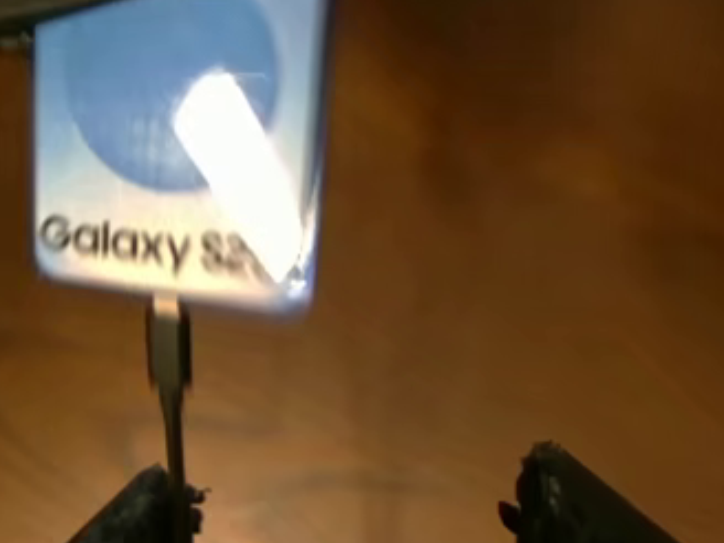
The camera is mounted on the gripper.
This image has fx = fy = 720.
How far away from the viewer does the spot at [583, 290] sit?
About 39.2 cm.

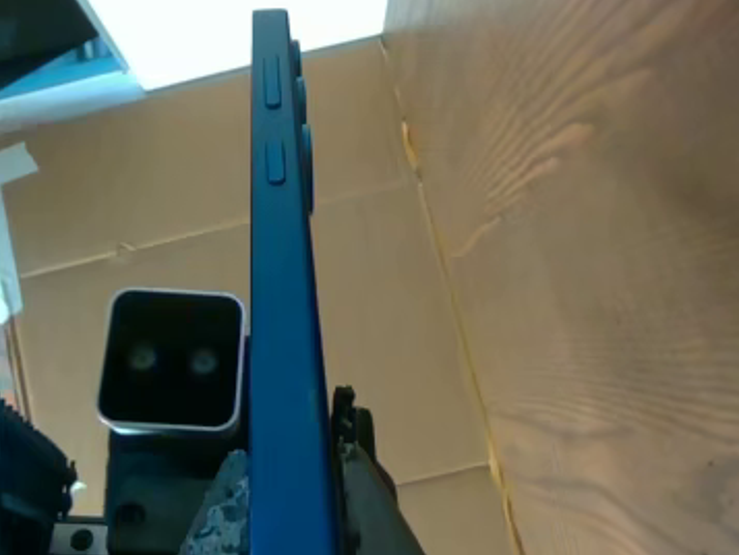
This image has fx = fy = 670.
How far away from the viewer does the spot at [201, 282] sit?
About 87.0 cm.

